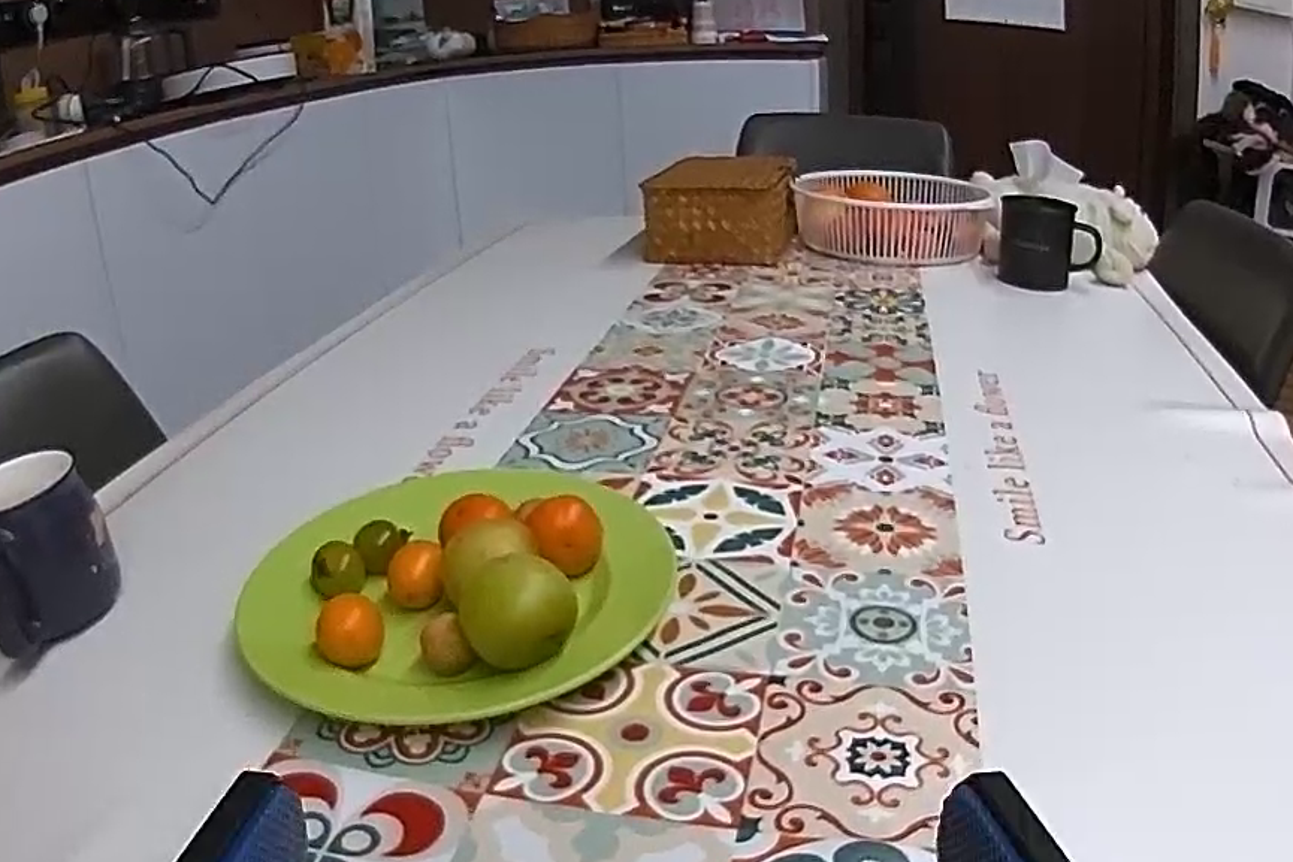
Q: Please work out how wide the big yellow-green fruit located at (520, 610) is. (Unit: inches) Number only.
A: 1.9
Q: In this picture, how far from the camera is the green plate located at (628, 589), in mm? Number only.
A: 432
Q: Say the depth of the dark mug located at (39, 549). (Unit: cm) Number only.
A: 41.3
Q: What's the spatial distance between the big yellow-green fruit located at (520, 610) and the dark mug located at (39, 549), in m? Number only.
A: 0.267
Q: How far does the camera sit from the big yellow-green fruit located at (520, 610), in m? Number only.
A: 0.373
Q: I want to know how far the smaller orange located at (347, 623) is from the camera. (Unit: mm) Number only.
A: 394
